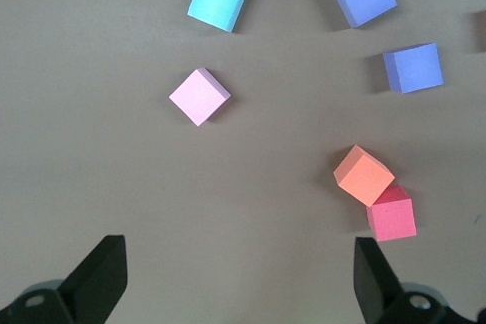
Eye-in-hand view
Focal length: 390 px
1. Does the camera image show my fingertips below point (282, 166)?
Yep.
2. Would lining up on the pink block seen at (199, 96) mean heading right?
Nope
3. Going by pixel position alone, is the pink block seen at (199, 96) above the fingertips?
Yep.
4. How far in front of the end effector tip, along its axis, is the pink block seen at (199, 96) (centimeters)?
Still 41.2 centimeters.
